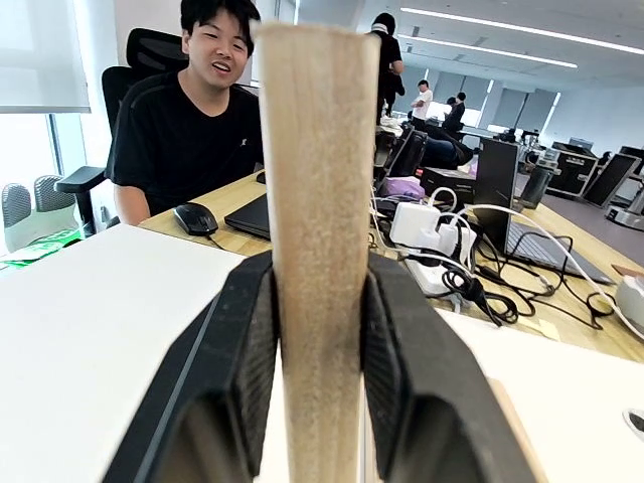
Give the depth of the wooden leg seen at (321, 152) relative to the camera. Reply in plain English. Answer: The range from the camera to the wooden leg seen at (321, 152) is 6.6 cm.
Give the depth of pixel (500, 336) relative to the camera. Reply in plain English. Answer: The range from the camera to pixel (500, 336) is 42.3 cm.
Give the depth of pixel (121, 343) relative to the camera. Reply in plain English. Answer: The range from the camera to pixel (121, 343) is 29.8 cm.
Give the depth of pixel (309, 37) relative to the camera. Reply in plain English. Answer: The range from the camera to pixel (309, 37) is 6.0 cm.
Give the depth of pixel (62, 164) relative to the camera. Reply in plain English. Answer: The range from the camera to pixel (62, 164) is 140.2 cm.
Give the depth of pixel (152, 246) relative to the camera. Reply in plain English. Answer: The range from the camera to pixel (152, 246) is 46.9 cm.
